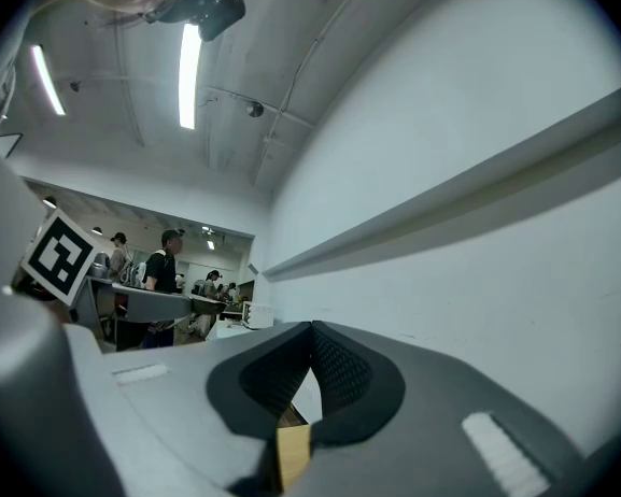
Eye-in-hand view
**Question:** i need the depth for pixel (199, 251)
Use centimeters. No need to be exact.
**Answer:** It's roughly 500 cm from the lens.

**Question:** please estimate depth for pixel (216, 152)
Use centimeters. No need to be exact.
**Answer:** I'd estimate 213 cm.

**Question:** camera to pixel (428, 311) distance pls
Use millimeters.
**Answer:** It's 500 mm away.

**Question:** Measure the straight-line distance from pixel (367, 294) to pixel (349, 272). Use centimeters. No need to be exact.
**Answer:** 19 cm or so.

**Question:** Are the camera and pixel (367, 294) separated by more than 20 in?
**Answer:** yes

